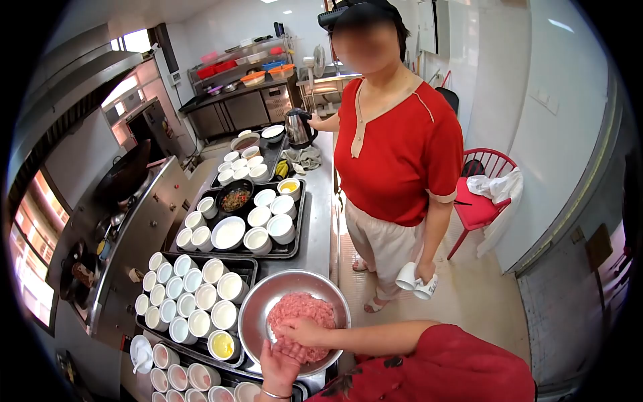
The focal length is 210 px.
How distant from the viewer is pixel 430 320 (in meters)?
0.294

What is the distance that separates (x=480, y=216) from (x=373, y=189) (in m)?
0.992

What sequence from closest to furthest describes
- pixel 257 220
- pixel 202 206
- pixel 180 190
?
pixel 257 220 → pixel 202 206 → pixel 180 190

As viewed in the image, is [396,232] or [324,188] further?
[324,188]

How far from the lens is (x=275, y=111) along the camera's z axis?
98.96 inches

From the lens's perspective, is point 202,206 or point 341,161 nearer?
point 341,161

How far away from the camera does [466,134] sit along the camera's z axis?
5.631ft

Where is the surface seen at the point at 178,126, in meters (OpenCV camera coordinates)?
(-2.195, -1.110, 2.408)

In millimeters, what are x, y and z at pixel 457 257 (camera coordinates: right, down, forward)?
(984, 424, 1249)

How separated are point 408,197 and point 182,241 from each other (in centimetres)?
89.4

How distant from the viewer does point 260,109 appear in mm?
2490

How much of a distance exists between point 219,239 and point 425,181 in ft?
2.495

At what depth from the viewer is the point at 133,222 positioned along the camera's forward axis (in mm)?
1082

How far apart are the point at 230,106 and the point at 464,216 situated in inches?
118.09

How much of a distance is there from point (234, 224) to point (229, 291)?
30.0cm

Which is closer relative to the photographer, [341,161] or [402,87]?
[402,87]

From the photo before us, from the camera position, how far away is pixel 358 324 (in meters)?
1.123

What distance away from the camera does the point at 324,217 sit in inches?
32.20

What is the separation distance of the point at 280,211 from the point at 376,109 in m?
0.499

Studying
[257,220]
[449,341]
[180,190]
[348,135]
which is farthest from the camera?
[180,190]

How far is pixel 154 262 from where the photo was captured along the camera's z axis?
0.647m

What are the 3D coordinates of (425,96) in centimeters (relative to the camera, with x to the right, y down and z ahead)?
(23.0, -23.2, 38.1)

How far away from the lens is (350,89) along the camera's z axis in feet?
1.865
